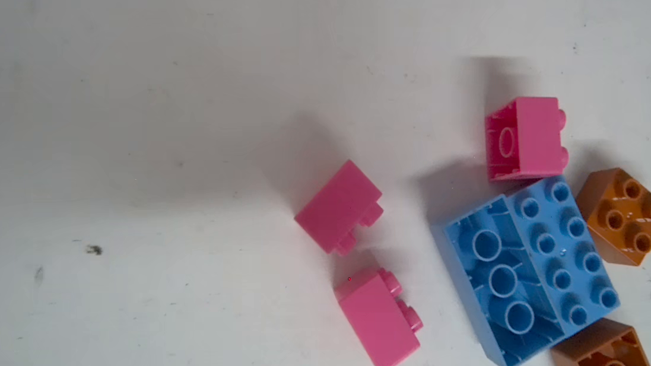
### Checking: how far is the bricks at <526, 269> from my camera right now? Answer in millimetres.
179 millimetres

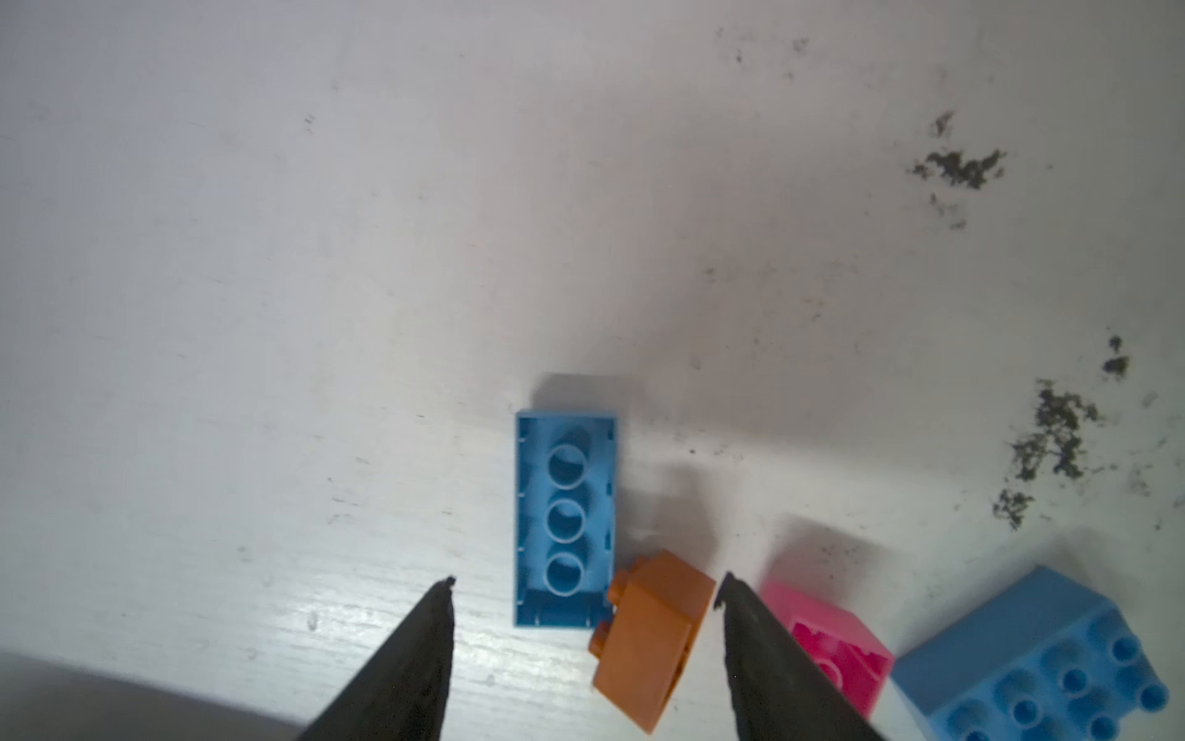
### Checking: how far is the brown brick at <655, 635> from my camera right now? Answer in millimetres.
115 millimetres

